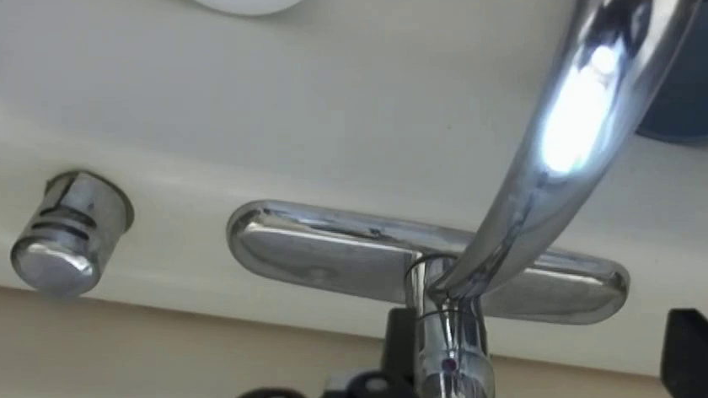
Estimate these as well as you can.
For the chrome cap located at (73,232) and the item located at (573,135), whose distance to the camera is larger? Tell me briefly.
The chrome cap is the farther one.
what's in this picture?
a close view from above of a chrome kitchen faucet on a pale sink rim, with a small slotted metal cap to its left and bits of black gripper at the bottom and right.
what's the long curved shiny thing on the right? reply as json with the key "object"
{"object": "faucet spout"}
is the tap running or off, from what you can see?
can't tell, the spout's end is out of view
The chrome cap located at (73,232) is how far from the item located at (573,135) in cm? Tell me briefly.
About 25.9 centimetres.
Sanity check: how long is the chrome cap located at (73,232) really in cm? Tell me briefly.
6.6 centimetres.
